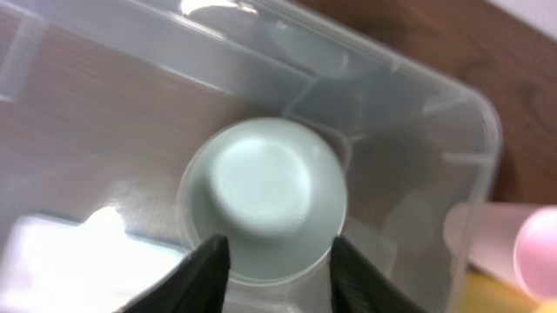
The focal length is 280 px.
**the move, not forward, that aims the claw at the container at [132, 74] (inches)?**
4.5 left, 1.5 up

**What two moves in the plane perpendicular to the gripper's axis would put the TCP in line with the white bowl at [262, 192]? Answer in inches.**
0.5 left, 2.2 down

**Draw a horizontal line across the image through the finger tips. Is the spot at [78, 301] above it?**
no

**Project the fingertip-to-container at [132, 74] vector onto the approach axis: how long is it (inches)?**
6.2

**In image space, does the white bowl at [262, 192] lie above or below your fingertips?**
above

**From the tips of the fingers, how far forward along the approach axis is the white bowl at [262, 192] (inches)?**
5.2

